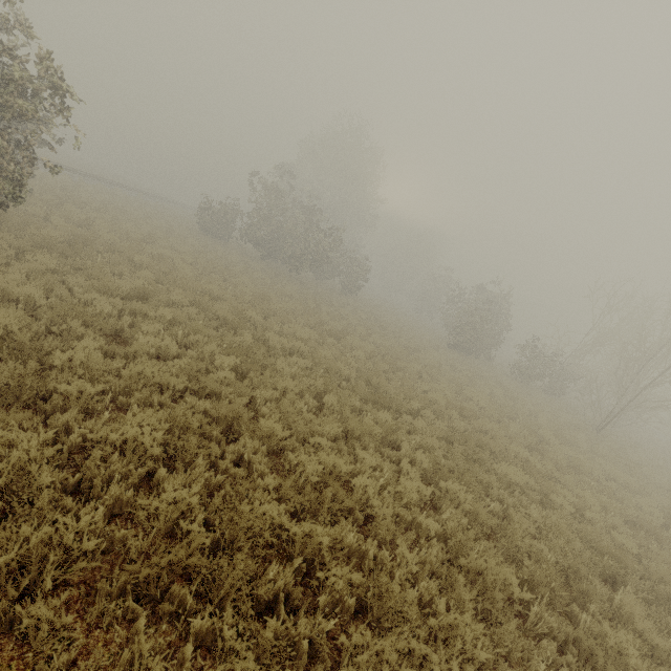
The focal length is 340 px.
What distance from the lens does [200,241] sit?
24.9m

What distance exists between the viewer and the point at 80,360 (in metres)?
5.34

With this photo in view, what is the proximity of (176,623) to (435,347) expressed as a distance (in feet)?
77.2

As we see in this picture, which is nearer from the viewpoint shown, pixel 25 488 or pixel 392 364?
pixel 25 488

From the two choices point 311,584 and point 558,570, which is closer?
point 311,584

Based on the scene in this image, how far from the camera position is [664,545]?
8156 mm

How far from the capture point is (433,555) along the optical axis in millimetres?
4816

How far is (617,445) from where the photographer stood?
17719mm

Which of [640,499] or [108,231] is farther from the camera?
[108,231]

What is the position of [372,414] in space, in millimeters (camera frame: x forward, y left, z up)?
(8852, -982, -2088)

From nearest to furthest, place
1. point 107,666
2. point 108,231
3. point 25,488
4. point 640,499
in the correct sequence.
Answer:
1. point 107,666
2. point 25,488
3. point 640,499
4. point 108,231

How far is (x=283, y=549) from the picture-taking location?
14.3 ft

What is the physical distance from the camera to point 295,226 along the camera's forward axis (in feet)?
87.0

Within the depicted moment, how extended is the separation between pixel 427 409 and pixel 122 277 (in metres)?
10.8

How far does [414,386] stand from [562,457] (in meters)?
5.60

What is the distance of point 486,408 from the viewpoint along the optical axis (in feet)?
43.8

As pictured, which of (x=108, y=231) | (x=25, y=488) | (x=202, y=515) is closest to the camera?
(x=25, y=488)

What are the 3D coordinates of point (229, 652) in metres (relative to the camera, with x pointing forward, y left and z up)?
(3.05, 0.97, -2.88)

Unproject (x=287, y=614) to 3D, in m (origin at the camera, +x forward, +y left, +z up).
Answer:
(3.63, 0.52, -3.03)

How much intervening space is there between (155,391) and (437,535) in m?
5.36

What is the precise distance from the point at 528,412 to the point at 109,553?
62.4ft
